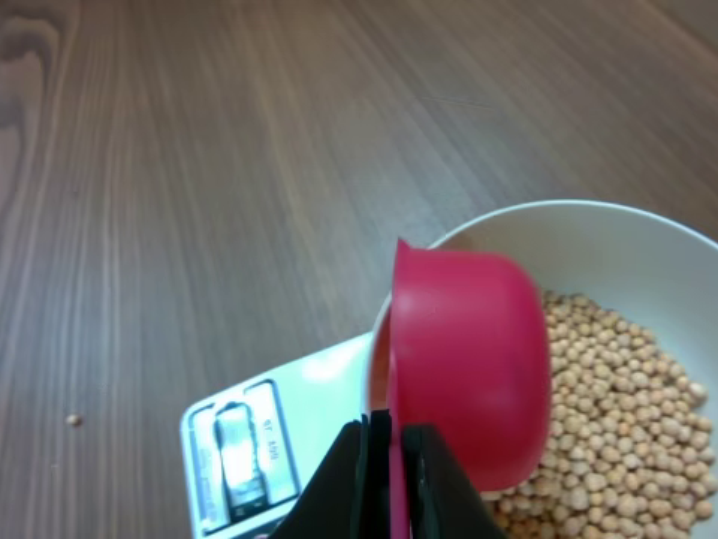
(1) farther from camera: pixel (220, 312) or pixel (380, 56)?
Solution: pixel (380, 56)
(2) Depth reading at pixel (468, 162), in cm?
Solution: 37.0
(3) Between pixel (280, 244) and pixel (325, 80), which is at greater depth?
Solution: pixel (325, 80)
